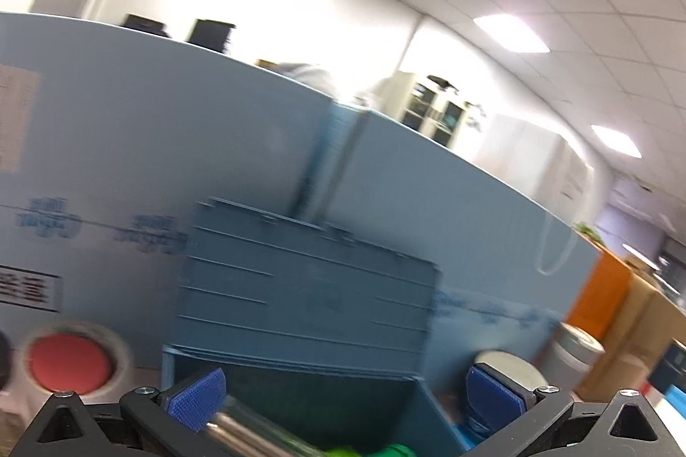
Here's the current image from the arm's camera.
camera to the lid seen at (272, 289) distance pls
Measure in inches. 9.8 in.
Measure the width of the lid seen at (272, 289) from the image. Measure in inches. 4.0 in.
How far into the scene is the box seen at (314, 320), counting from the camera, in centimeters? 26.6 cm.
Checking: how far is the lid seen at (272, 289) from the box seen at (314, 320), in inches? 1.5 in.
